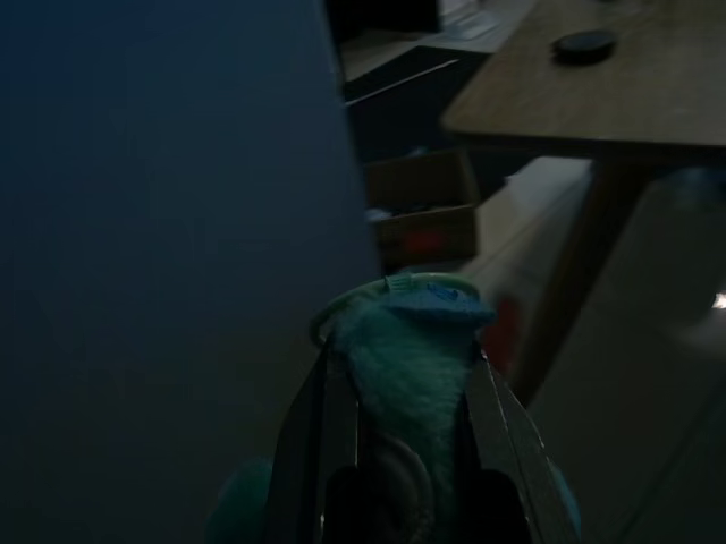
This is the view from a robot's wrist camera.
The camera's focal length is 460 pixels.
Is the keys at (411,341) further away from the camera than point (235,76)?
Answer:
No
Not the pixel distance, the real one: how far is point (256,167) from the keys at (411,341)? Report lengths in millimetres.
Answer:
~248 mm
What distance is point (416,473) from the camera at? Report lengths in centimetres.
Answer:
~7.3 cm
